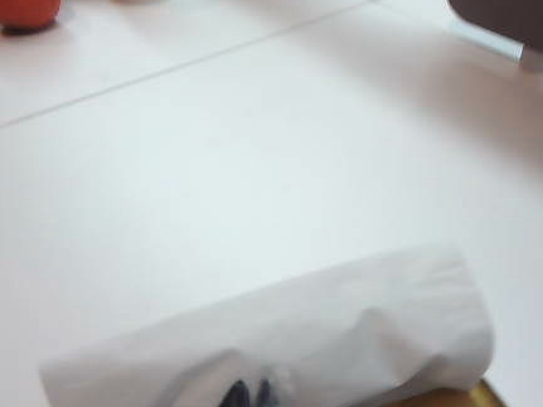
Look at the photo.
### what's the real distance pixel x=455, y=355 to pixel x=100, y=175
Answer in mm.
283 millimeters

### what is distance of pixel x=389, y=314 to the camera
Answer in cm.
17 centimeters

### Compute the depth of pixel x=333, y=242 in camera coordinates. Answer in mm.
333 millimeters

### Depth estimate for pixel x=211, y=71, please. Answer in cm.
50 centimeters

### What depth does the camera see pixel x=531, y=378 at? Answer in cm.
26 centimeters

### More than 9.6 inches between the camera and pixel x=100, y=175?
Yes

